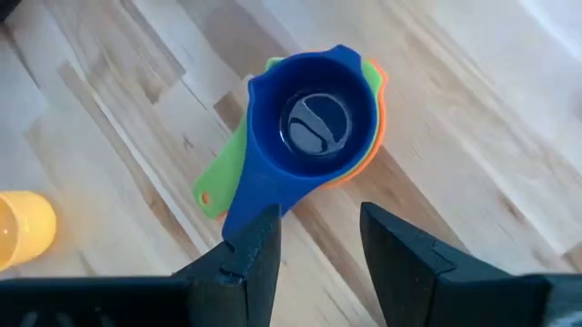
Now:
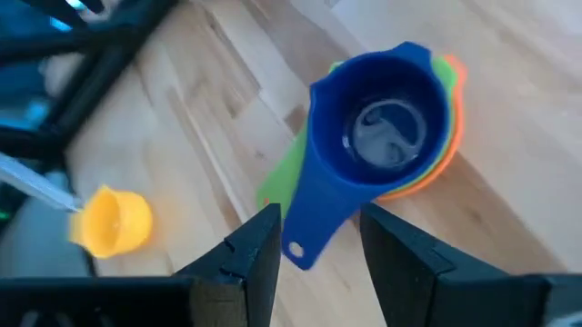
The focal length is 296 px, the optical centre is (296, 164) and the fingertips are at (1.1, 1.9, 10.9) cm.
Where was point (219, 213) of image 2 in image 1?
[149, 212]
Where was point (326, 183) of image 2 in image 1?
[271, 178]
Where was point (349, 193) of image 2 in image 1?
[292, 186]
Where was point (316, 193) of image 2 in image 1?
[260, 186]
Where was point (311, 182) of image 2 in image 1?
[254, 175]
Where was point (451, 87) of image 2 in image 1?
[377, 89]
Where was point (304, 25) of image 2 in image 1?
[231, 8]
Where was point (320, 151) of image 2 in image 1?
[261, 145]
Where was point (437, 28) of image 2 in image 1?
[360, 29]
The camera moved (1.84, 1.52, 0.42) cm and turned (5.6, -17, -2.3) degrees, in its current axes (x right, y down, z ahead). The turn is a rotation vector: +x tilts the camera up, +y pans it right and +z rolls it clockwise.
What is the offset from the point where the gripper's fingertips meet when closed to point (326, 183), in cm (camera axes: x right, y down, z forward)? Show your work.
Same point in image 1: (271, 178)
Lens distortion: small
Without the rotation = (271, 178) rotated by (-5.6, 17, 2.3) degrees = (359, 209)
Parallax in x = 359 − 326 = 33 px
Pixels from centre = 359 − 296 = 63 px
Depth = (focal length × move right − pixels from centre × move ahead) / parallax = (296 × 1.84 − 63 × 0.42) / 33 = (544.64 − 26.46) / 33 = 518.18 / 33 = 15.7 cm
Right of the camera = (x − centre x) × depth / focal length = (326 − 296) × 15.7 / 296 = 1.6 cm
Down from the camera = (y − centre y) × depth / focal length = (183 − 164) × 15.7 / 296 = 1.0 cm
From the fingertips = (right, down, depth) − fingertips = (1.6, 1.0, 15.7) − (1.1, 1.9, 10.9) = (0.5, -0.9, 4.8) cm
Is that point where the fingertips would close? no
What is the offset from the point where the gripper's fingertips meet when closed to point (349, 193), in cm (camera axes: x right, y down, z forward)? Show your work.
Same point in image 1: (292, 186)
Lens distortion: small
Without the rotation = (292, 186) rotated by (-5.6, 17, 2.3) degrees = (381, 219)
Parallax in x = 381 − 349 = 32 px
Pixels from centre = 381 − 296 = 85 px
Depth = (focal length × move right − pixels from centre × move ahead) / parallax = (296 × 1.84 − 85 × 0.42) / 32 = (544.64 − 35.7) / 32 = 508.94 / 32 = 15.9 cm
Right of the camera = (x − centre x) × depth / focal length = (349 − 296) × 15.9 / 296 = 2.8 cm
Down from the camera = (y − centre y) × depth / focal length = (193 − 164) × 15.9 / 296 = 1.6 cm
From the fingertips = (right, down, depth) − fingertips = (2.8, 1.6, 15.9) − (1.1, 1.9, 10.9) = (1.7, -0.3, 5.0) cm
Is that point where the fingertips would close? no
